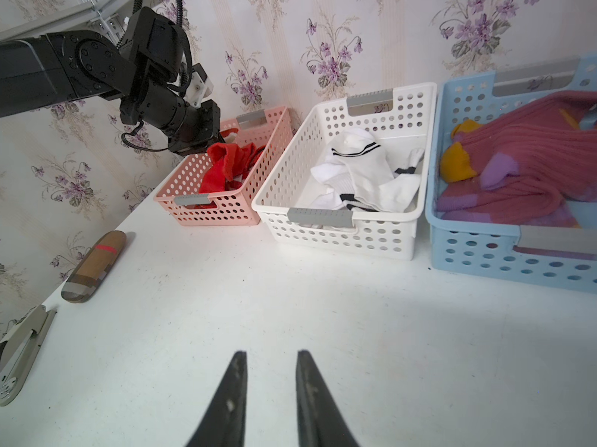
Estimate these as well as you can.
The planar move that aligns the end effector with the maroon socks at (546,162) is 274 millimetres right and 26 millimetres up.
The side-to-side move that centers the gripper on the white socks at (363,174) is 129 millimetres right.
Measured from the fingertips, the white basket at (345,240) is 244 millimetres away.
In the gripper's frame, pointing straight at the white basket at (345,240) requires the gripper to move down.
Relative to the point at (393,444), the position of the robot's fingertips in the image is higher.
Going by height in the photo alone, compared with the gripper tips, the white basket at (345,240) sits higher.
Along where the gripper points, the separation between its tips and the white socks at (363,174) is 272 millimetres.
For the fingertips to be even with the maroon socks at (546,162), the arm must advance 186 millimetres.
